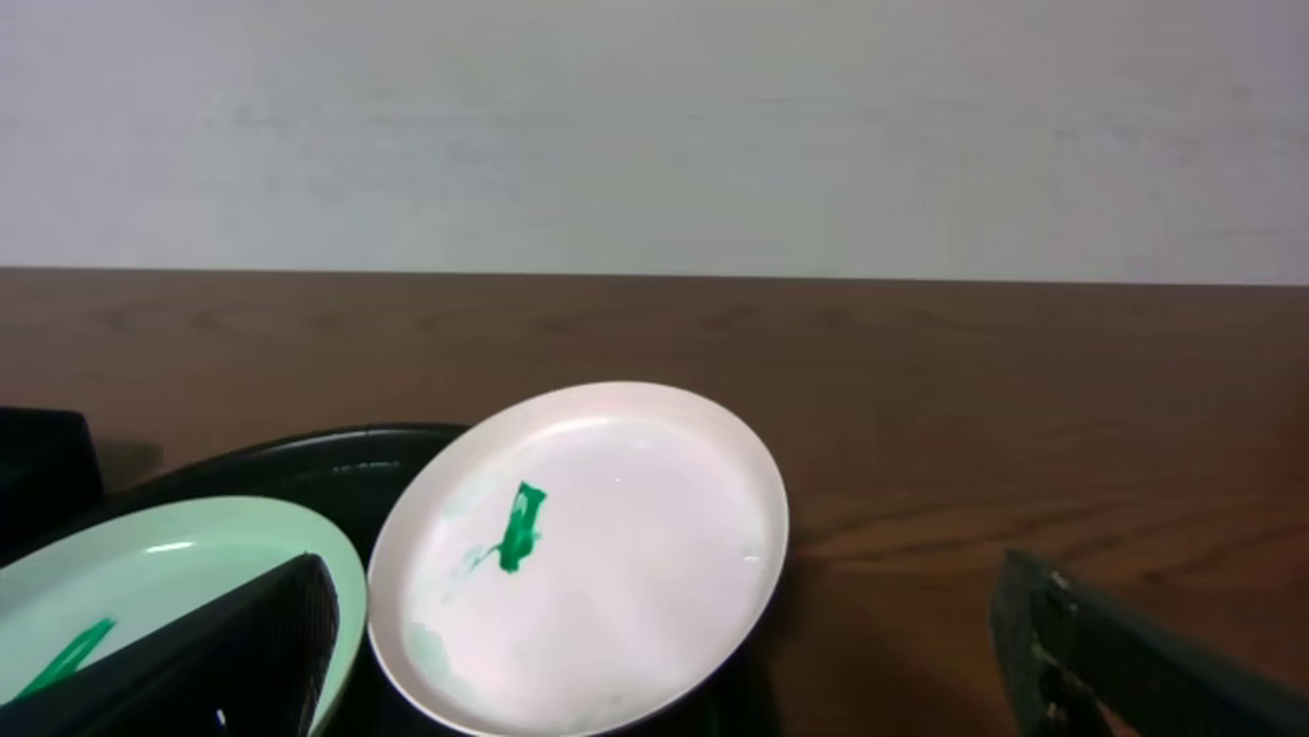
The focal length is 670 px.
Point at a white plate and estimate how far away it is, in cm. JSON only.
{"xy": [557, 647], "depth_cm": 25.9}
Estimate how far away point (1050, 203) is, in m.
0.530
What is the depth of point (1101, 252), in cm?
54.5
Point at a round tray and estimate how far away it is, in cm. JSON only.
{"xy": [338, 471], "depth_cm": 36.3}
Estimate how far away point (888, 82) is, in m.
0.499
